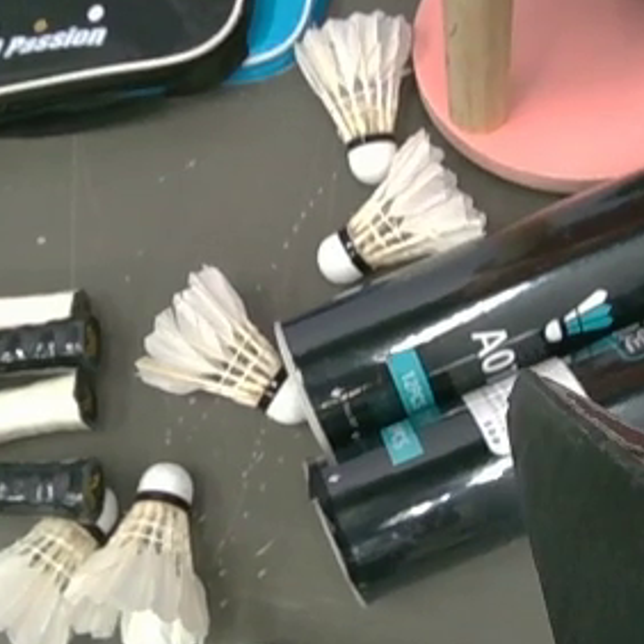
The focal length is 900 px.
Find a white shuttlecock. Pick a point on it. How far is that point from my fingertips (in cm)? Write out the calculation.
Where the fingertips would meet: at (242, 392), depth ~ 14.9 cm
White shuttlecock: at (352, 58), depth ~ 46.9 cm
Forward = object depth - fingertip depth = 46.9 - 14.9 = 32.0 cm
Right of the fingertips ~ 5.0 cm
Down from the fingertips ~ -13.1 cm
Distance = sqrt(forward**2 + right**2 + down**2) = sqrt(32.0**2 + 5.0**2 + (-13.1)**2) = 34.9 cm
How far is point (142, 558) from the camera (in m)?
0.405
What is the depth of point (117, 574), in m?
0.400
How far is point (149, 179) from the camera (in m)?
0.526
